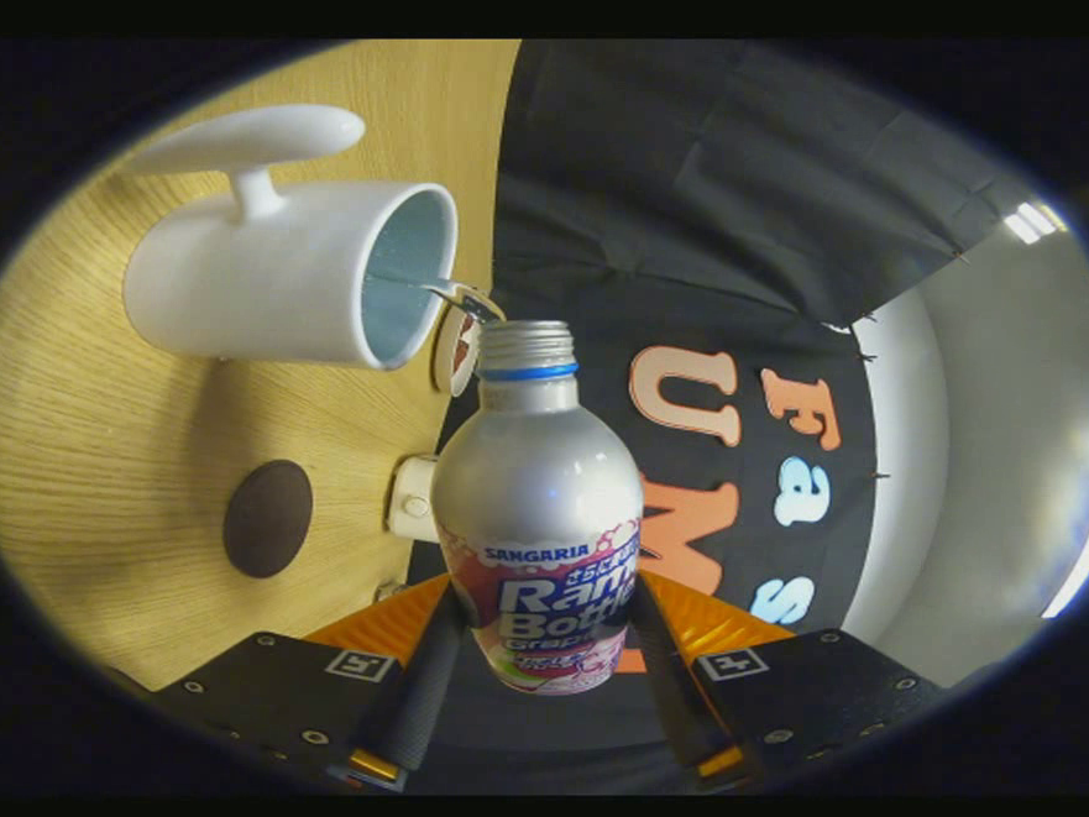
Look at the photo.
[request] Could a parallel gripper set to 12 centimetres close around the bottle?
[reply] Yes
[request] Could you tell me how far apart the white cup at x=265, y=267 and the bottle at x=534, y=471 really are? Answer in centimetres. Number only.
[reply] 9.1
